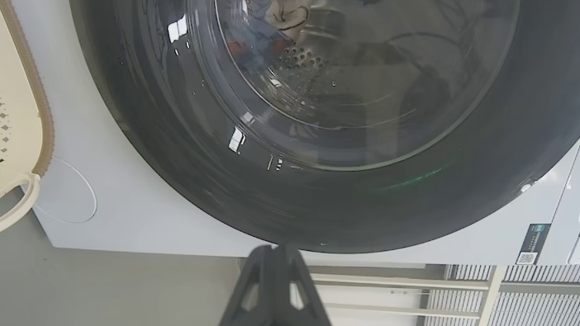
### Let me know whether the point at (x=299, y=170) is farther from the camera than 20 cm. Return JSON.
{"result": true}

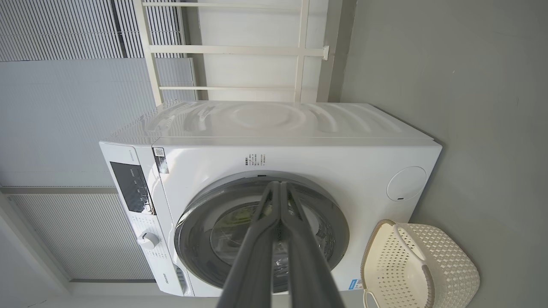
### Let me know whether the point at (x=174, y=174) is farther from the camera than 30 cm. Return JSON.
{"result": true}

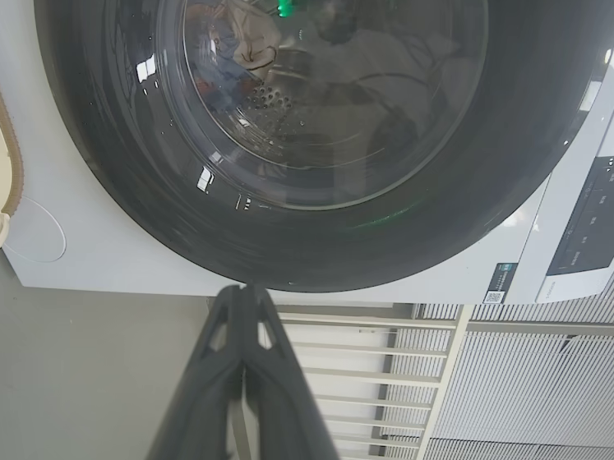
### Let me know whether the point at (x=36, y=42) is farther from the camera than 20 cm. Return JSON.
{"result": true}

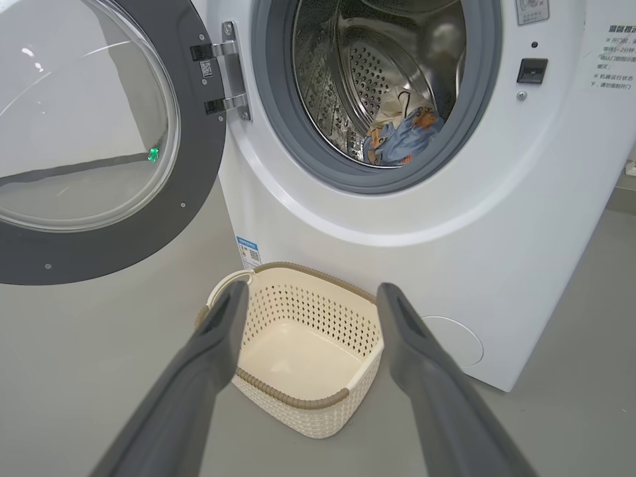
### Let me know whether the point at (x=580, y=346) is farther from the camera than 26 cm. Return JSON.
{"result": true}

